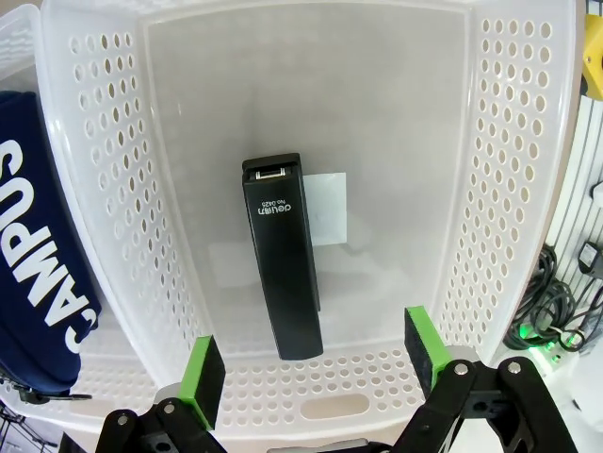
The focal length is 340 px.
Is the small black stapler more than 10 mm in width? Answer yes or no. Yes.
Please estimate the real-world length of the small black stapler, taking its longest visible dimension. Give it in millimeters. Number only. 120
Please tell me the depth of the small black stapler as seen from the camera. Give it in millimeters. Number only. 175
